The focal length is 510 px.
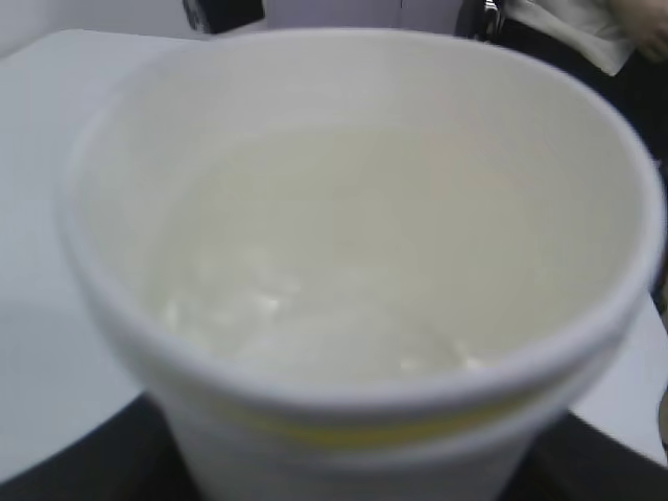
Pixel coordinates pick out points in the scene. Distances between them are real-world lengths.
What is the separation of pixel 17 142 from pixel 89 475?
1.438 ft

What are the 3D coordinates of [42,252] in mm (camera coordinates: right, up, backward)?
(-180, -11, -320)

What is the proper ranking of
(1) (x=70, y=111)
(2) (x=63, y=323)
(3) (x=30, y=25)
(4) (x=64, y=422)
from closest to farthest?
(4) (x=64, y=422)
(2) (x=63, y=323)
(1) (x=70, y=111)
(3) (x=30, y=25)

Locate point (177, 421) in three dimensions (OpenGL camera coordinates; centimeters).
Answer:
(-2.5, -2.9, -8.1)

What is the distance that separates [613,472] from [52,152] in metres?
0.444

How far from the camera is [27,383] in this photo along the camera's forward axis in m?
0.246

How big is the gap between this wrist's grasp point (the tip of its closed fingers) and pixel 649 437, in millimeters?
200

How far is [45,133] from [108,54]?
0.190 metres

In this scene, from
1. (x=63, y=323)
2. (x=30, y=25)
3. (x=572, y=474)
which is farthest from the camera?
(x=30, y=25)

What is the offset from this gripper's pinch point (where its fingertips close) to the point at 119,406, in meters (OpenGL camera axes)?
(-0.101, -0.047, -0.117)

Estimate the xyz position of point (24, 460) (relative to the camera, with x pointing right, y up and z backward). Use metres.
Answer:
(-0.130, -0.095, -0.216)

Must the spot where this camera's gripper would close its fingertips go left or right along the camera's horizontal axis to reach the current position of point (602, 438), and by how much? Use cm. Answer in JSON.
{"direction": "right", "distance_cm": 3.6}

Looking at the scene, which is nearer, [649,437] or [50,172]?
[649,437]

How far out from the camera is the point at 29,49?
0.591 meters

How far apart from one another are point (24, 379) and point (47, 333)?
29mm

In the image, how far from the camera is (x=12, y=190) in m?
0.371

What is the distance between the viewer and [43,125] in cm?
45.0

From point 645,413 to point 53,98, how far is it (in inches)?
20.88

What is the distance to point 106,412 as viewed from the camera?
23.5 centimetres

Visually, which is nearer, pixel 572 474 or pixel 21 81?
pixel 572 474

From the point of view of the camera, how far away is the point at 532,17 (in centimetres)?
108.5

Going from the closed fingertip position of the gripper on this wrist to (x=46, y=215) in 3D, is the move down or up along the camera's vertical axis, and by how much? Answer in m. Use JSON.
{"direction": "up", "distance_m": 0.044}

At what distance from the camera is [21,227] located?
0.338 meters

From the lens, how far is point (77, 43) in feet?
2.007

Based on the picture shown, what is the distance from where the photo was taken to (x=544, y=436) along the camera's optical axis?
7.5 centimetres

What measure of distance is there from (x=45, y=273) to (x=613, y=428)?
1.033ft

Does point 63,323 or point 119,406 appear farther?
point 63,323
